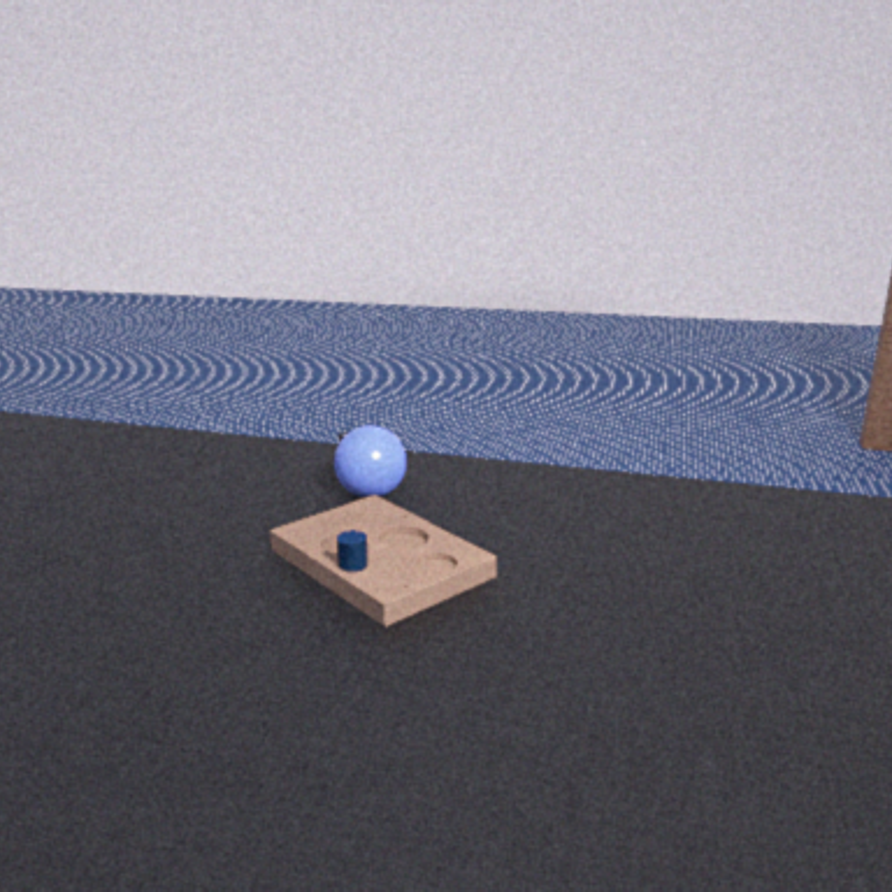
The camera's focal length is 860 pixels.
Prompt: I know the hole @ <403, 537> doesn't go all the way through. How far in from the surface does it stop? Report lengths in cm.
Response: 0.7 cm

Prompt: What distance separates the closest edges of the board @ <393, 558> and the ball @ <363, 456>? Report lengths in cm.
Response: 1.0 cm

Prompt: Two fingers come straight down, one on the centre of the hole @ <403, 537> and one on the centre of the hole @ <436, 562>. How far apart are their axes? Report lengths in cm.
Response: 4.9 cm

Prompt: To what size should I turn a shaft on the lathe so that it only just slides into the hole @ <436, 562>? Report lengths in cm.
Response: 3.1 cm

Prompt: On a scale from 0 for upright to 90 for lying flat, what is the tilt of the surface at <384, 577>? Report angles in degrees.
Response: 90°

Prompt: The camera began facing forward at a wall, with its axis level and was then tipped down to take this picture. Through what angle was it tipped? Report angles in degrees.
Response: 21°

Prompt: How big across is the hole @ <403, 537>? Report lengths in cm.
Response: 4.0 cm

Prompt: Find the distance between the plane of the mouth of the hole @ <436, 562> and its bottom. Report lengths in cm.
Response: 0.5 cm

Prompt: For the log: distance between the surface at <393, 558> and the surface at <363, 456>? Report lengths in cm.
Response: 13.8 cm

